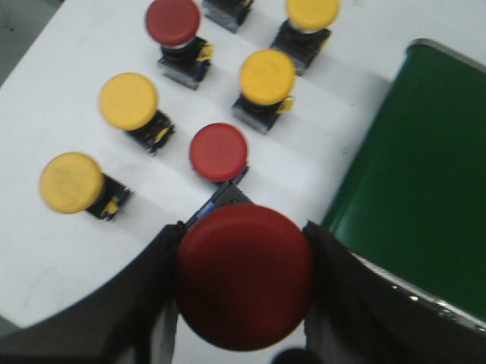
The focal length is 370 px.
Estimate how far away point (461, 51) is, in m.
0.340
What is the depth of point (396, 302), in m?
0.072
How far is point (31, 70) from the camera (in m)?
0.323
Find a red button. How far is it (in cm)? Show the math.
Position in the image: (172, 20)
Edges: (146, 23), (199, 23)
Span in pixels = 199 - 146 = 53 px
Physical span ≈ 3.6 cm
Distance from the camera = focal length * physical span / span in pixels = 370 * 3.6 / 53 = 25.1 cm
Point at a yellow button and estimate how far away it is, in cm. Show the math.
Position in the image: (71, 178)
Edges: (55, 157), (87, 207)
Span in pixels = sqrt((87 - 55)^2 + (207 - 157)^2) = 59 px
Physical span ≈ 3.7 cm
Distance from the camera = focal length * physical span / span in pixels = 370 * 3.7 / 59 = 23.2 cm
